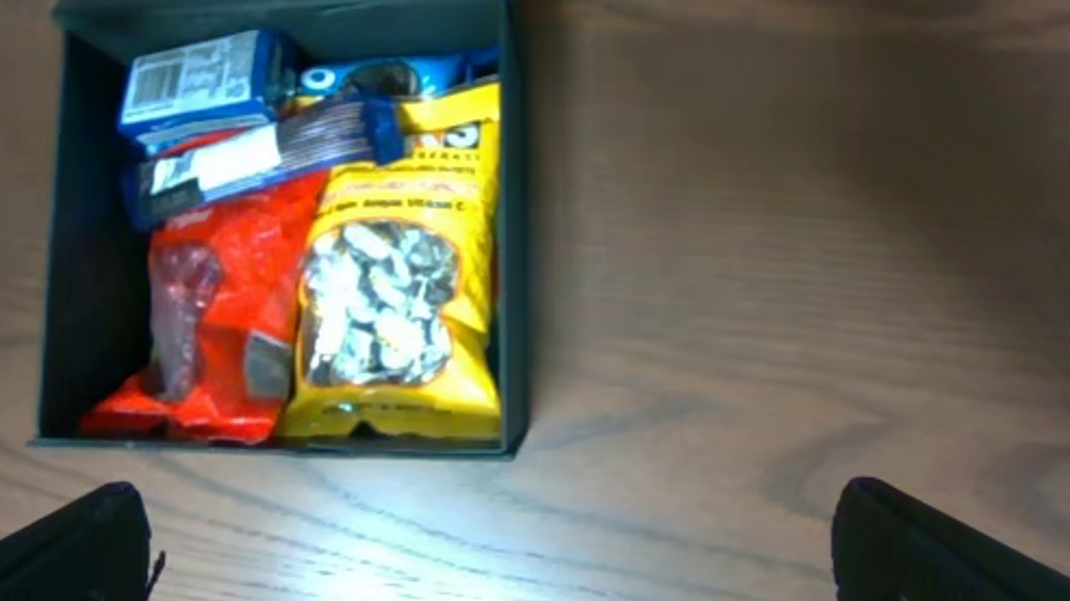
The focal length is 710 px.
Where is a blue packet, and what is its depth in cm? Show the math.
Pixel: (213, 85)
Opposite edges: (122, 112), (294, 66)
Span in the image = sqrt((294 - 122)**2 + (112 - 66)**2) = 178 px
True span ~ 8.0 cm
Depth = focal length * true span / span in the image = 710 * 8.0 / 178 = 31.9 cm
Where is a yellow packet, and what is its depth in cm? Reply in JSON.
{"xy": [391, 376], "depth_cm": 30.1}
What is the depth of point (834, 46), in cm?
33.7
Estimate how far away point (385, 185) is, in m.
0.298
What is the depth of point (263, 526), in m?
0.350
